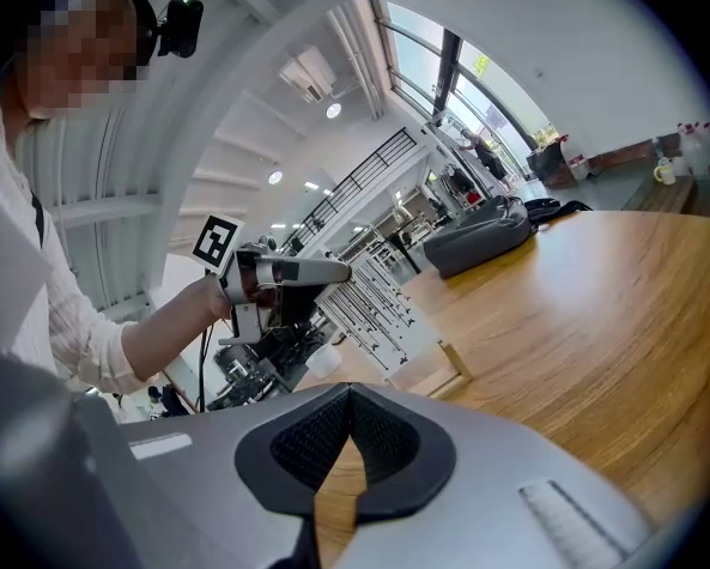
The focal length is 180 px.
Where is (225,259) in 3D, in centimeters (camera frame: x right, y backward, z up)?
(-14.0, -17.1, 2.8)

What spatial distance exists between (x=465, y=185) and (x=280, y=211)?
19.400 ft

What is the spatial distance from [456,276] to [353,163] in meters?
6.343

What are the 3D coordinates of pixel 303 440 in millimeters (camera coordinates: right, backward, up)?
(-22, -62, -67)

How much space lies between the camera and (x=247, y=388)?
4.072 feet

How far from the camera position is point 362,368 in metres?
0.436

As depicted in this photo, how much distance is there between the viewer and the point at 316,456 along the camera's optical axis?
0.066 m

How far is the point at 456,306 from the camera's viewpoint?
0.368 m

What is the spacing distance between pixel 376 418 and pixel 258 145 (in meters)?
6.063

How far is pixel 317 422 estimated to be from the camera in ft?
0.235

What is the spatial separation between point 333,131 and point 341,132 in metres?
0.275

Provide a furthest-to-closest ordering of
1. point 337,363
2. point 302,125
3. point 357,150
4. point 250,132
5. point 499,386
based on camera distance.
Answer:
point 357,150 → point 302,125 → point 250,132 → point 337,363 → point 499,386

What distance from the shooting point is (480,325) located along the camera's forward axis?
262 millimetres

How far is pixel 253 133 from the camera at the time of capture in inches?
140.38

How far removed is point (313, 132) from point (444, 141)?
3.678 meters

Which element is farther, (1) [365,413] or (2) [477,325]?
(2) [477,325]

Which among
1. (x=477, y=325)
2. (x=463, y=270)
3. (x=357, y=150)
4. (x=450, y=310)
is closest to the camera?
(x=477, y=325)

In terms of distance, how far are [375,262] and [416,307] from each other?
0.074 meters

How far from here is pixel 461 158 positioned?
363.6 centimetres

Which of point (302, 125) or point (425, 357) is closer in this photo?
point (425, 357)

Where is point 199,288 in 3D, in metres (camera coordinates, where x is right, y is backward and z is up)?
(-0.203, -0.192, -0.003)

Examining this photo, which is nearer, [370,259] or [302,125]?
[370,259]

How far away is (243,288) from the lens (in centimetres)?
18.2
